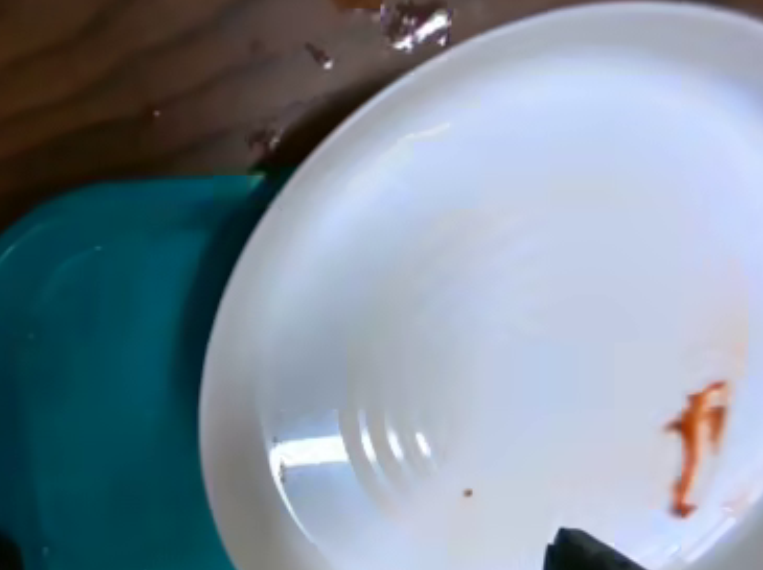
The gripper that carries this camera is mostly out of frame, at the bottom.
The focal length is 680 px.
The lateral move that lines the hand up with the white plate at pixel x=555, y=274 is 8 centimetres right.
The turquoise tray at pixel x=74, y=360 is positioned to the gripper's left.
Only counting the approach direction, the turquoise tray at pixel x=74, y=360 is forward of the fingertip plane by 9 centimetres.
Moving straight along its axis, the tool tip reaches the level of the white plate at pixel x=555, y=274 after 10 centimetres.
